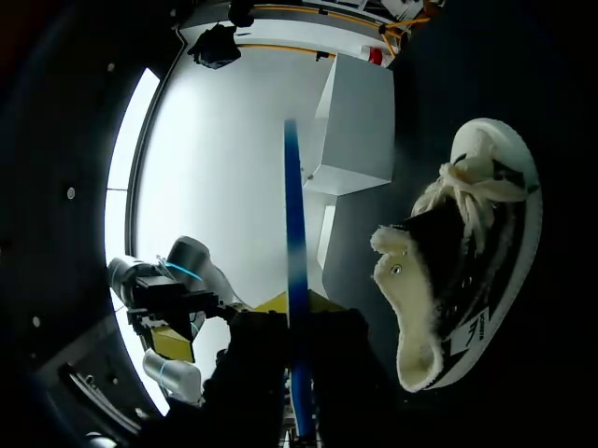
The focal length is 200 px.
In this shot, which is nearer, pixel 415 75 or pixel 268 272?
pixel 415 75

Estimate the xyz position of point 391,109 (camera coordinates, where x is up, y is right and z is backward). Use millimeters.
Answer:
(237, 191, -332)

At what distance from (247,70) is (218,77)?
0.987 ft

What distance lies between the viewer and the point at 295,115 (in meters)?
1.50

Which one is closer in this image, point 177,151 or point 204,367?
point 177,151

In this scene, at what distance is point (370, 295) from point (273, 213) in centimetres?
132.3

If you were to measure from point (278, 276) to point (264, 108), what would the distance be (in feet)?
4.85

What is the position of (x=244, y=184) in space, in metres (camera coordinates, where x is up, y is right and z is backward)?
(0.313, -0.469, -1.561)

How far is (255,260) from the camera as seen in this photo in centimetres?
163.6

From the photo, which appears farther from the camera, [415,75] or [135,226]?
[135,226]

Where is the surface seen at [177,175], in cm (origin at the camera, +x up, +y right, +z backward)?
(43.5, -114.3, -151.8)

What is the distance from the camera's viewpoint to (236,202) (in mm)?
1575

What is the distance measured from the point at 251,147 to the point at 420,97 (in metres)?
1.48

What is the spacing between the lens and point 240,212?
1586 millimetres

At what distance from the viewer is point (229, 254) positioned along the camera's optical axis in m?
1.62

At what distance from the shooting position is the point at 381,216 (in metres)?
0.37

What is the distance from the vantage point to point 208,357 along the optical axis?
170.3cm

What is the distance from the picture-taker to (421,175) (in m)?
0.25

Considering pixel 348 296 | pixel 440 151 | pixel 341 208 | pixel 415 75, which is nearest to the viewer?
pixel 440 151

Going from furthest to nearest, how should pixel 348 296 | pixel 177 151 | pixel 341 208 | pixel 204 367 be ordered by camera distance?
pixel 204 367
pixel 177 151
pixel 341 208
pixel 348 296

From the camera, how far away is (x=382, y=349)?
250mm

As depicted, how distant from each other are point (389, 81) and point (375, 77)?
36 millimetres

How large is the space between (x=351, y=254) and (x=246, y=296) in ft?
4.78
